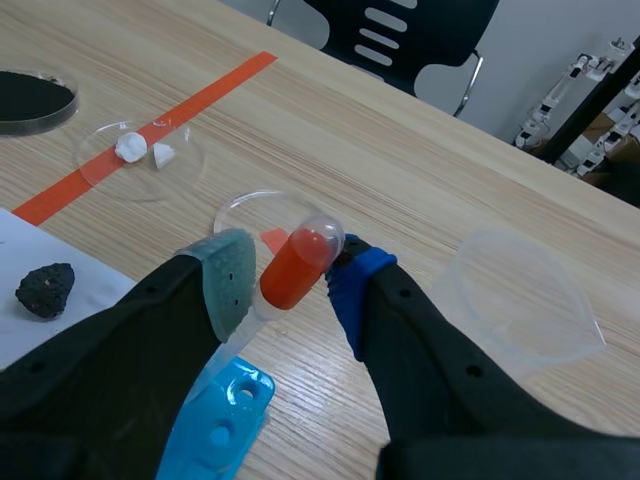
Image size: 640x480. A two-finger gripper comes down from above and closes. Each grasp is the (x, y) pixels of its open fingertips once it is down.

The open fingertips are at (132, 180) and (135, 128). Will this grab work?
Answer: Yes

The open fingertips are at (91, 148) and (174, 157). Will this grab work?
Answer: No

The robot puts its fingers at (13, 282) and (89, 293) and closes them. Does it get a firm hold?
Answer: Yes

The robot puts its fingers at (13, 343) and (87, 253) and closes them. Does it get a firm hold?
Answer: Yes

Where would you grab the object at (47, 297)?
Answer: [[5, 288], [91, 300]]

